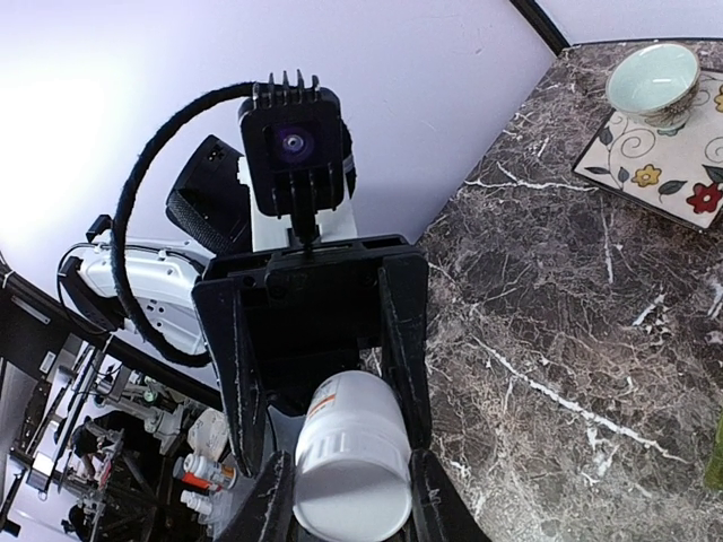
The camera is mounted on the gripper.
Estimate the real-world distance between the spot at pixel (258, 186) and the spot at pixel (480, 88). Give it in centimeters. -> 65cm
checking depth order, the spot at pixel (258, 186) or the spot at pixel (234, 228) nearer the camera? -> The spot at pixel (258, 186)
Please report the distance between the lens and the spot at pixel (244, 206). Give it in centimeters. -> 23cm
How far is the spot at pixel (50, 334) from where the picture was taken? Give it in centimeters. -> 70cm
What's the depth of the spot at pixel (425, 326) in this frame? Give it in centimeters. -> 14cm
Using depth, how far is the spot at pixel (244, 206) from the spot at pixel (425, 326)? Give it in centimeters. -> 14cm
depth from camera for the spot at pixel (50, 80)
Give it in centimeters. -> 47cm
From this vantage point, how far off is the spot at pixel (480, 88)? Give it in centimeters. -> 64cm
